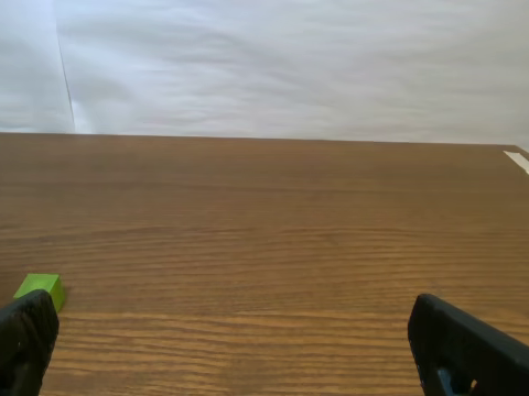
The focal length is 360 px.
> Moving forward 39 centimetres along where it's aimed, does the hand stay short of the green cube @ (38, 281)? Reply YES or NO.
NO.
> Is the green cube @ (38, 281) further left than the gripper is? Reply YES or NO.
YES.
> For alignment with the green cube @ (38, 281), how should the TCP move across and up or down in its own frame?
Left 16.7 centimetres and down 13.0 centimetres.
